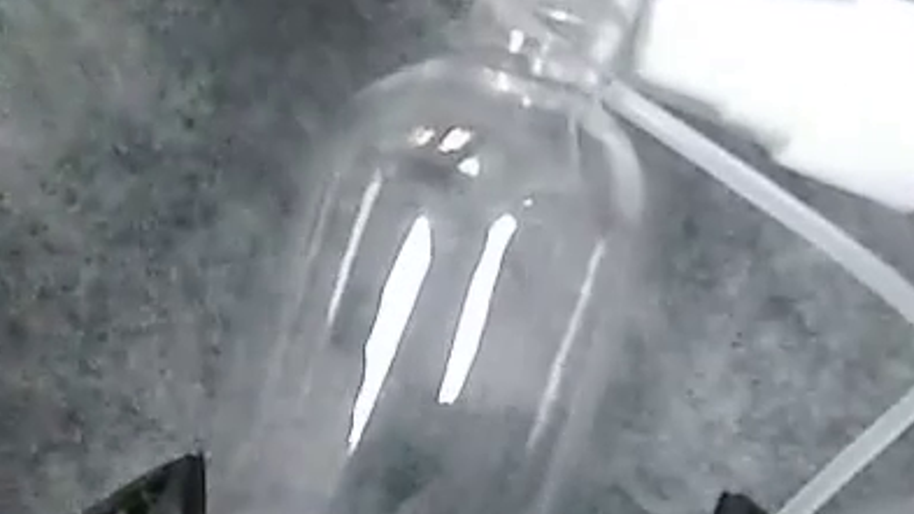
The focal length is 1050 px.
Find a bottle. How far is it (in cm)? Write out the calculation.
Location: (405, 429)
Endpoints: (240, 345), (568, 467)
Size in the image = sqrt((568 - 240)^2 + (467 - 345)^2) = 350 px
Physical size: about 5.0 cm
Distance = focal length * physical size / size in the image = 1050 * 5.0 / 350 = 15.0 cm
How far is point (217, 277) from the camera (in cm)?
15.1
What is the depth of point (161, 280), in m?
0.152
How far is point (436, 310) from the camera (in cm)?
14.6
